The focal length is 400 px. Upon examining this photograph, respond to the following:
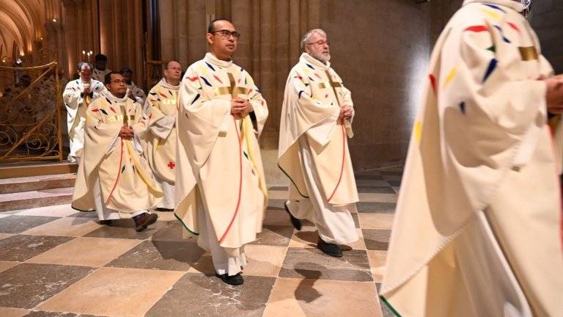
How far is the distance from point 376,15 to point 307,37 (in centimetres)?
607

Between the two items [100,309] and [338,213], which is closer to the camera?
[100,309]

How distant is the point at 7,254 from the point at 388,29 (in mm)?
8544

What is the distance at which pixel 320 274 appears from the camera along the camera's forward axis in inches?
117

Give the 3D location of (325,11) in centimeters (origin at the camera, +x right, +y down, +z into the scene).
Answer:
(84, -283, 778)

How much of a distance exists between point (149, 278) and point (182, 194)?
0.66 m

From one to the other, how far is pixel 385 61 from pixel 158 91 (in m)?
5.88

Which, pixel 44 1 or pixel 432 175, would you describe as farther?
pixel 44 1

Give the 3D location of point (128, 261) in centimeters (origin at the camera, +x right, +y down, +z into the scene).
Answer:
(-126, 85, 332)

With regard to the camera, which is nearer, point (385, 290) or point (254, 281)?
point (385, 290)

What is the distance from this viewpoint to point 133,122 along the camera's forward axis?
15.1 ft

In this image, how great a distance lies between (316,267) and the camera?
310 cm

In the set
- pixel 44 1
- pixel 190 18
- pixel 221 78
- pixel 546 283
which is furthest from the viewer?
pixel 44 1

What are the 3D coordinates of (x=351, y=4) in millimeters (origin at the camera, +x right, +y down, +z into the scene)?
(1463, -3209, 8430)

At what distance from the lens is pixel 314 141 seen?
3406 mm

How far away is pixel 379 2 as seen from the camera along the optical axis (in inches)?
358

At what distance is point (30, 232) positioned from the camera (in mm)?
4242

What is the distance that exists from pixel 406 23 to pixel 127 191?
26.7 feet

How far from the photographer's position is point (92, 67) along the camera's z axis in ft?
21.6

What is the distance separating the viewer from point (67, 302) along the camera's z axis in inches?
101

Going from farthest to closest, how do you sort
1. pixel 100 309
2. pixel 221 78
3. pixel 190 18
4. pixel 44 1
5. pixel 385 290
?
pixel 44 1
pixel 190 18
pixel 221 78
pixel 100 309
pixel 385 290

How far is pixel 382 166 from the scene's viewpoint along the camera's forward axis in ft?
31.1

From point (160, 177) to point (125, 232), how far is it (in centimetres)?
122
